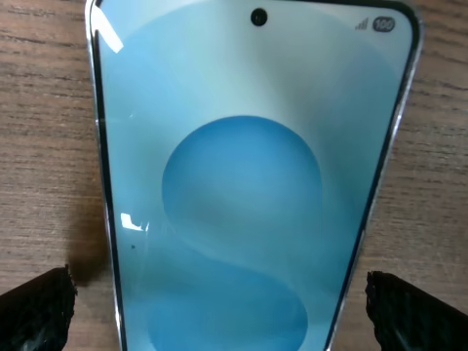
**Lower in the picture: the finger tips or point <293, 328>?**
Point <293, 328>

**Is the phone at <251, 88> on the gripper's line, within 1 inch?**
No

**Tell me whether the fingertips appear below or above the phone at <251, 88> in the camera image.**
Below

